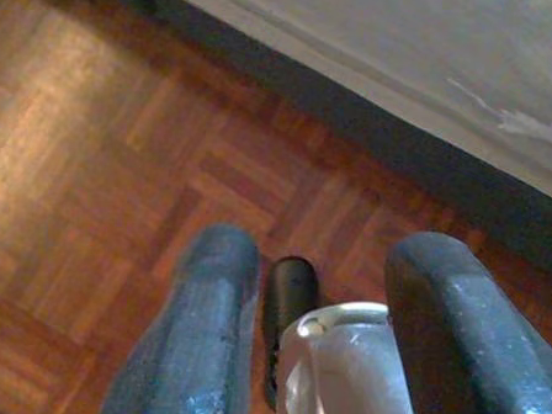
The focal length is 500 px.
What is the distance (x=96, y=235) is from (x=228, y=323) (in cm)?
63.6

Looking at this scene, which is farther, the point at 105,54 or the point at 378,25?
the point at 105,54

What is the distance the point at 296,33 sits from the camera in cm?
40.7

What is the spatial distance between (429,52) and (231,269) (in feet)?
1.004

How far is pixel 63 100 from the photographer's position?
665 mm

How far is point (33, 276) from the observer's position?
0.653 metres

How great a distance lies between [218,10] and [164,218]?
303 millimetres

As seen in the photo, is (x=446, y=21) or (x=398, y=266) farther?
(x=446, y=21)

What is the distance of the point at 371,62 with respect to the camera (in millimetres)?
385

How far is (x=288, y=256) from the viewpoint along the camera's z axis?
652 millimetres

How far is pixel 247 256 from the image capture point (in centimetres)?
8.5

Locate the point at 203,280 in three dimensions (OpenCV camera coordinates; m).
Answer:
(-0.011, 0.011, 0.073)

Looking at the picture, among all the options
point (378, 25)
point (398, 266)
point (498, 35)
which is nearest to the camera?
point (398, 266)

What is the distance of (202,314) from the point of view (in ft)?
0.216

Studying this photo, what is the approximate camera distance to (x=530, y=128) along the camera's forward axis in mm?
353

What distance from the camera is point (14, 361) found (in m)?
0.646

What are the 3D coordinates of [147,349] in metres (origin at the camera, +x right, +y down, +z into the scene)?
(-0.017, 0.018, 0.063)

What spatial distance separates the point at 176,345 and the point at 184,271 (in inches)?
0.75

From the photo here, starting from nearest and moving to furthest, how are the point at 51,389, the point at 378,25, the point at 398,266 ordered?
1. the point at 398,266
2. the point at 378,25
3. the point at 51,389

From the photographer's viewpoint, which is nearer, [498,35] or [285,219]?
[498,35]

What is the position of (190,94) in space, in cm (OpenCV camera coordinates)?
(-11.4, -14.9, 66.7)

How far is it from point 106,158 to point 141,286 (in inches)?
6.93

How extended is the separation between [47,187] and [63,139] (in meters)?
0.067
